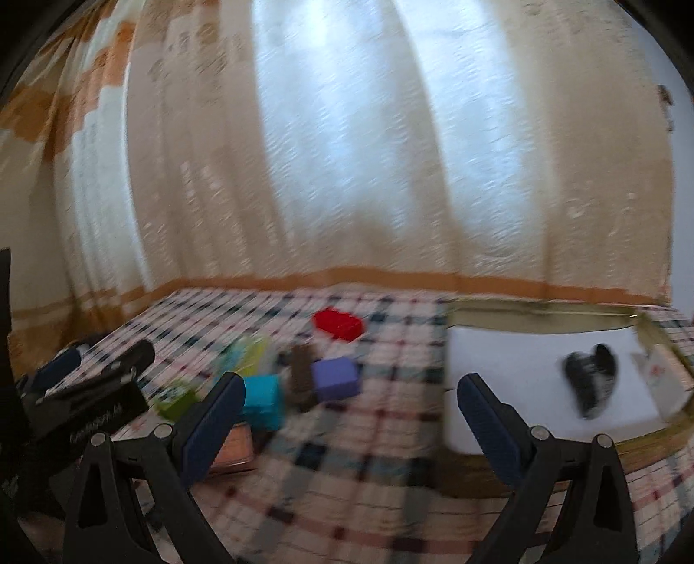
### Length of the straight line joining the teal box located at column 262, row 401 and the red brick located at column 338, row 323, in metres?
0.152

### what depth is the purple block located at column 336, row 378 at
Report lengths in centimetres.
23.0

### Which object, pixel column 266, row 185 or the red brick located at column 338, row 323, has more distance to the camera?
pixel column 266, row 185

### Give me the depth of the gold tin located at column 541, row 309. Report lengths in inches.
9.9

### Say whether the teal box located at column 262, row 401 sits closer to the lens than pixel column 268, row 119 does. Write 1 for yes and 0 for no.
1

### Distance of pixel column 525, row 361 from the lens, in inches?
8.8

